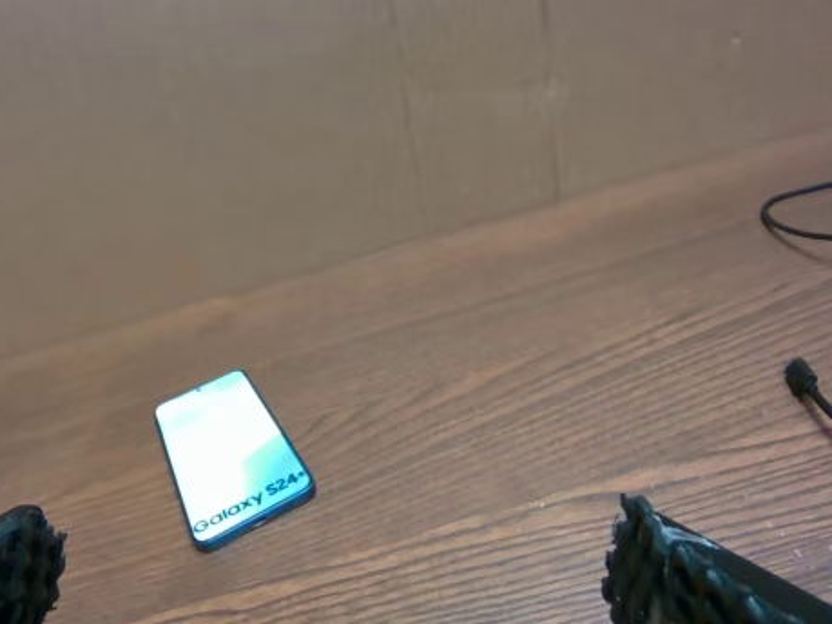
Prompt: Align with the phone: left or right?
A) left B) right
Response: A)

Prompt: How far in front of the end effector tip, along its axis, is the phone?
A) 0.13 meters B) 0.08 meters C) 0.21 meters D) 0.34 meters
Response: C)

